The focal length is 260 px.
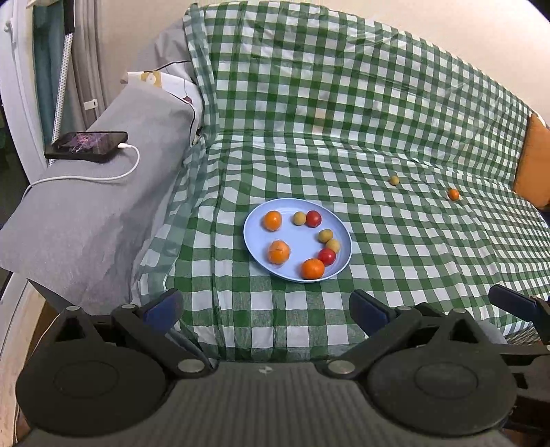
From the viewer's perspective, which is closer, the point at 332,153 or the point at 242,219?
the point at 242,219

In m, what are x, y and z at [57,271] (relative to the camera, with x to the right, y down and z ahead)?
(-0.229, 0.046, 0.205)

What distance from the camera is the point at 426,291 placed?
411mm

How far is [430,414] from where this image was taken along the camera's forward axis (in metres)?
0.035

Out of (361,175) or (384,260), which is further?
(361,175)

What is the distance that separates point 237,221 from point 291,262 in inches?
5.18

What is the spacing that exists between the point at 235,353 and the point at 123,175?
288 millimetres

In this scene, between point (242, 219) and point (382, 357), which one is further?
point (242, 219)

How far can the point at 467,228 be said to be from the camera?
1.807 ft

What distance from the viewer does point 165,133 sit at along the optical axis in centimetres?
45.6

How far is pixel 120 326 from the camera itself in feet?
0.250

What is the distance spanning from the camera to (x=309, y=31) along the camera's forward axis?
56.2 cm

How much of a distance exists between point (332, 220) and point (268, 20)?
1.944ft

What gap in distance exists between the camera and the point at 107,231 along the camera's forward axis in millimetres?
282

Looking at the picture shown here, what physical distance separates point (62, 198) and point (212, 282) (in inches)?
10.01

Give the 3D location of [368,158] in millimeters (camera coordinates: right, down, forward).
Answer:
(299, -210, 700)

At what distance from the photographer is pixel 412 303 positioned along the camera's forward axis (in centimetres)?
39.1

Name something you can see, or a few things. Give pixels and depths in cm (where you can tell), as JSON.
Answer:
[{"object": "orange cushion", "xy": [533, 172]}, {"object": "red fruit", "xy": [327, 256], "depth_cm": 42.3}, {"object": "white cable", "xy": [100, 179]}, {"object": "blue plate", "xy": [256, 246], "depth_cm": 43.8}, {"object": "gray armrest", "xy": [89, 220], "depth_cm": 26.4}, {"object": "little yellowish fruit", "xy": [394, 180], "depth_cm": 63.5}]
